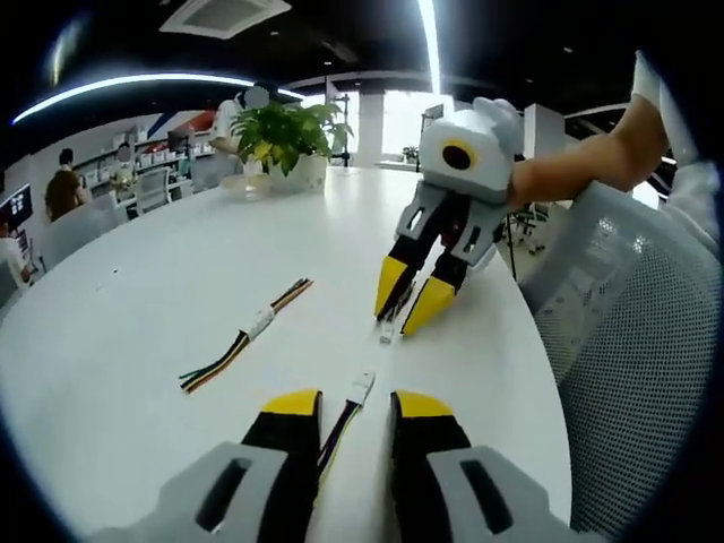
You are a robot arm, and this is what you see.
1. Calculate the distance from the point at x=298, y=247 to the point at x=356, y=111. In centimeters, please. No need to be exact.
My estimate is 594 centimeters.
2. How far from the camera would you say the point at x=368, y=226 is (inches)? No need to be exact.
Its depth is about 16 inches.
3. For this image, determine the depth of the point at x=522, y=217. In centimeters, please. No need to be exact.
Roughly 259 centimeters from the viewpoint.
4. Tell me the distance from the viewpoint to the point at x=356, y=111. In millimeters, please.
4670 millimeters from the camera.
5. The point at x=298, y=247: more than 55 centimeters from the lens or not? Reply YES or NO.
NO
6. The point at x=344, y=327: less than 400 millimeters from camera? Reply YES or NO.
YES
